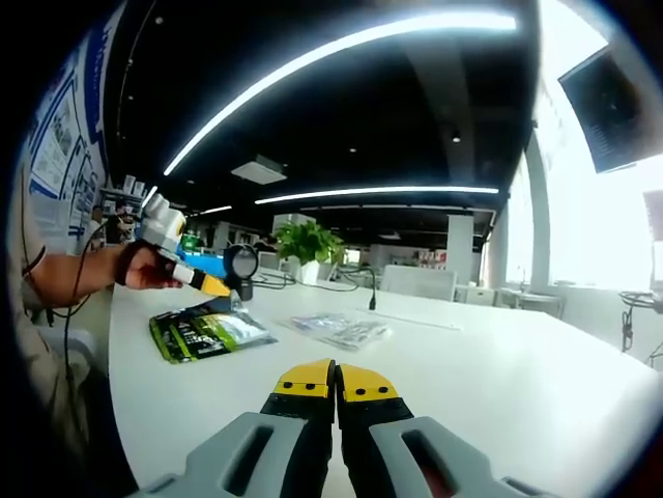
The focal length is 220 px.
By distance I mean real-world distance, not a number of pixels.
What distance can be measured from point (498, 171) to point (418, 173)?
1498mm

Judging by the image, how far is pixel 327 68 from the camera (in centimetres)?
169.5

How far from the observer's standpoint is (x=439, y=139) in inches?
100.74

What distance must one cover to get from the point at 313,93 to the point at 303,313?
2.649m

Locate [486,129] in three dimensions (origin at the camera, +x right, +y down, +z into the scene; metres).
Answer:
(1.870, -1.660, 2.074)

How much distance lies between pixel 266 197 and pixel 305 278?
4.457 m

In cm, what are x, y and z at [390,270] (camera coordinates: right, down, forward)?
(28.5, 9.0, 133.6)

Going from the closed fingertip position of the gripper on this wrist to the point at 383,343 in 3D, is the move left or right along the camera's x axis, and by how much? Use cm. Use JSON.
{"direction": "right", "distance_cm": 5.3}

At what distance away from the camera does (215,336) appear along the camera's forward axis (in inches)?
8.76

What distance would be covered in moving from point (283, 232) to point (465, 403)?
1.010 metres

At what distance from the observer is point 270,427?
50mm

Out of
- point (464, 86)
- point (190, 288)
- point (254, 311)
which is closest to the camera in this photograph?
point (254, 311)

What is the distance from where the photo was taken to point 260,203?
5095mm

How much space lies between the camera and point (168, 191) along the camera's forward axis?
448.2cm

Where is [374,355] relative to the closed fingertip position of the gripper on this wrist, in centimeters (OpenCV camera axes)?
(3.1, 8.2, 15.2)

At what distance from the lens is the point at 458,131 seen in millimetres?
2282

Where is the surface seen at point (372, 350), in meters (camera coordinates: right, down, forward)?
(0.042, 0.138, 0.298)

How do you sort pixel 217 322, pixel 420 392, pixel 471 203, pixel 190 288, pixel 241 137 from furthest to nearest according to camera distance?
pixel 471 203, pixel 241 137, pixel 190 288, pixel 217 322, pixel 420 392

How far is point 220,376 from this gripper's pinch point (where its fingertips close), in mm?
144

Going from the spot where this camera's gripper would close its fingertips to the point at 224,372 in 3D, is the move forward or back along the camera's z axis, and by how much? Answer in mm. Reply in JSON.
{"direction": "forward", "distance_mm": 40}

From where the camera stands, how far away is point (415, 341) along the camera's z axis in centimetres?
34.8

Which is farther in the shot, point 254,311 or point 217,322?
point 254,311

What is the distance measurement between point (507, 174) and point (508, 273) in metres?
1.710

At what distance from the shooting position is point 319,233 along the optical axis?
1033mm

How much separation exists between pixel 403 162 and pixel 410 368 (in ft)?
11.916

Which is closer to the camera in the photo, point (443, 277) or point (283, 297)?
point (283, 297)
